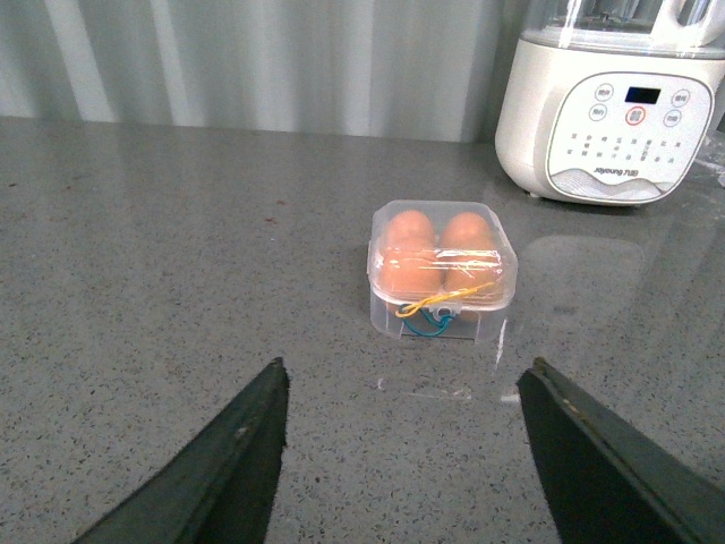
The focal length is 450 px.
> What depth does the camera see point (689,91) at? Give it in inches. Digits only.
16.9
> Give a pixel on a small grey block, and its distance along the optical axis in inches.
Small grey block not found.
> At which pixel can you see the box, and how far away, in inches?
(442,273), 11.7 inches
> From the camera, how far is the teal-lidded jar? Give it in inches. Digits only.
Teal-lidded jar not found.
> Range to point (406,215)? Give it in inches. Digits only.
13.4
